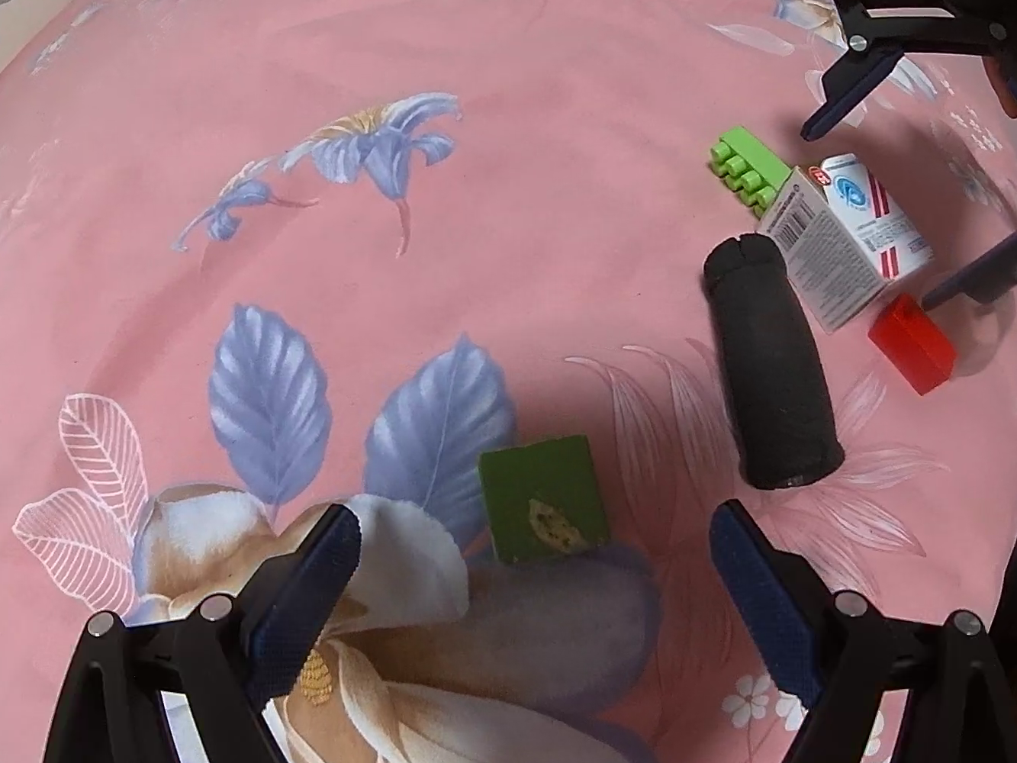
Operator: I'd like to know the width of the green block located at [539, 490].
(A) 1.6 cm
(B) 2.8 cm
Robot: B
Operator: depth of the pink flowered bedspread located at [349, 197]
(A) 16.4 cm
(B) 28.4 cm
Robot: A
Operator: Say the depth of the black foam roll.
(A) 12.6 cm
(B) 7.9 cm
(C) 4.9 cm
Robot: A
